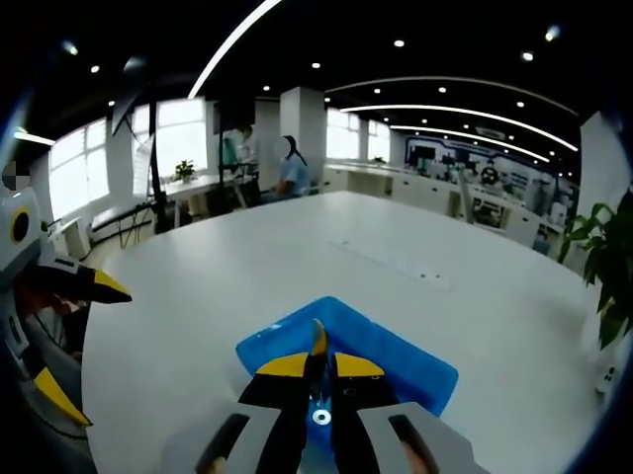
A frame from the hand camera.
**what is distance of the surface at (430, 309) to the camera
A. 175 millimetres
B. 280 millimetres**
B. 280 millimetres

**how far is the surface at (215, 359) from the surface at (178, 234) in real life
A. 135 millimetres
B. 210 millimetres
C. 326 millimetres
D. 506 millimetres**
D. 506 millimetres

**What distance separates the surface at (178, 234) from the camera?
A. 1029 millimetres
B. 153 millimetres
C. 289 millimetres
D. 546 millimetres**
D. 546 millimetres

**Which is nearer in depth, the surface at (324, 216) or the surface at (228, 337)?
A. the surface at (324, 216)
B. the surface at (228, 337)**
B. the surface at (228, 337)

**How far is the surface at (348, 303) from where the picture was taken?
A. 151 millimetres
B. 300 millimetres
C. 76 millimetres
D. 38 millimetres**
B. 300 millimetres

